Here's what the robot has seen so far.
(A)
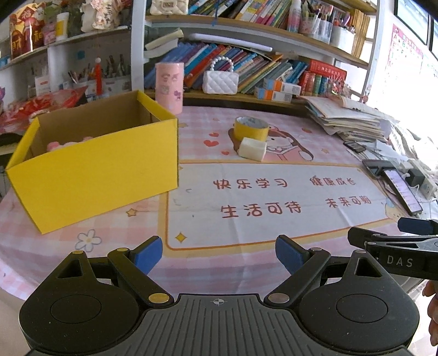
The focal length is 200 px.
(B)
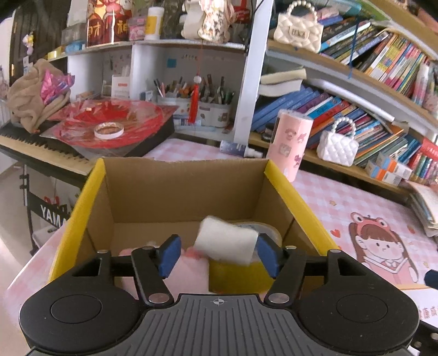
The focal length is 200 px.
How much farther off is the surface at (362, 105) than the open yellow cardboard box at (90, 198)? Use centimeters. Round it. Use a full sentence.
The additional distance from the camera to the surface at (362, 105), beyond the open yellow cardboard box at (90, 198), is 28 centimetres.

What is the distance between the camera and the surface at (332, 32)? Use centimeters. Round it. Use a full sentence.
The surface at (332, 32) has a depth from the camera of 37 centimetres.

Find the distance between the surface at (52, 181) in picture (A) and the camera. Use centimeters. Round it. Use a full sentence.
Along the camera's viewing axis, the surface at (52, 181) in picture (A) is 18 centimetres out.

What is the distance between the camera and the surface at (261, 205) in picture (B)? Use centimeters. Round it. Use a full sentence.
The range from the camera to the surface at (261, 205) in picture (B) is 31 centimetres.

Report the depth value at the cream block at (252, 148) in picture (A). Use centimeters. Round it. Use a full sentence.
From where the picture was taken, the cream block at (252, 148) in picture (A) is about 40 centimetres away.

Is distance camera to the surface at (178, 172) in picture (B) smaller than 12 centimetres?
No.

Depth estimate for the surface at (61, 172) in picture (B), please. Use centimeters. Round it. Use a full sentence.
The camera is separated from the surface at (61, 172) in picture (B) by 38 centimetres.

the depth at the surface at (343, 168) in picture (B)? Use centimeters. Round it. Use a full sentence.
Looking through the camera, the surface at (343, 168) in picture (B) is about 52 centimetres away.

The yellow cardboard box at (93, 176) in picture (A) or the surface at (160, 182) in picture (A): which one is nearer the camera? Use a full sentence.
Of the yellow cardboard box at (93, 176) in picture (A) and the surface at (160, 182) in picture (A), the camera is closer to the yellow cardboard box at (93, 176) in picture (A).

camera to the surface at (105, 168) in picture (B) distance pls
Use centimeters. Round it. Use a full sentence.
The surface at (105, 168) in picture (B) lies at roughly 23 centimetres from the camera.

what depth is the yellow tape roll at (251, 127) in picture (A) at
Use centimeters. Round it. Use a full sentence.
Judging by eye, the yellow tape roll at (251, 127) in picture (A) is 45 centimetres from the camera.

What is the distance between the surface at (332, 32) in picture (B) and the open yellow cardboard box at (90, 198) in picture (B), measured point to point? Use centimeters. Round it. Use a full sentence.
distance from the surface at (332, 32) in picture (B) to the open yellow cardboard box at (90, 198) in picture (B) is roughly 65 centimetres

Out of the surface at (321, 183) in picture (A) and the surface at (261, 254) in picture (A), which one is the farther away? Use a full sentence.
Between the surface at (261, 254) in picture (A) and the surface at (321, 183) in picture (A), the one that lies farther from the camera is the surface at (321, 183) in picture (A).

